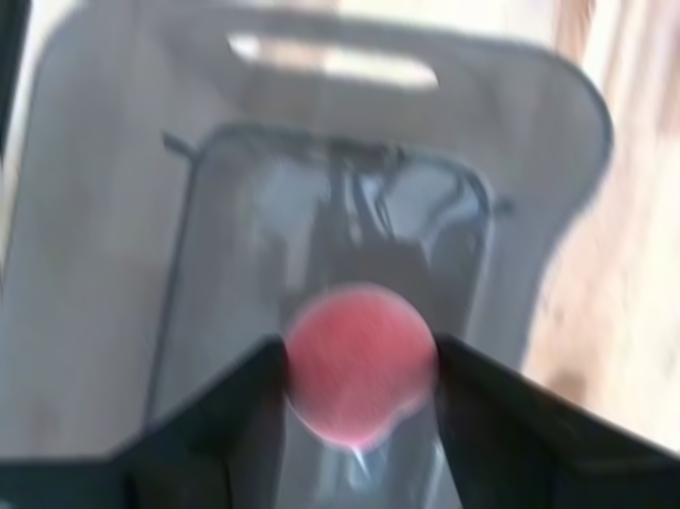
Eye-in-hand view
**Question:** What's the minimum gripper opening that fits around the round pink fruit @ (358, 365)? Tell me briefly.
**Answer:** My estimate is 3.4 cm.

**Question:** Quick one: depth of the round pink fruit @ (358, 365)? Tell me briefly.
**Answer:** The round pink fruit @ (358, 365) sits about 9.9 cm away.

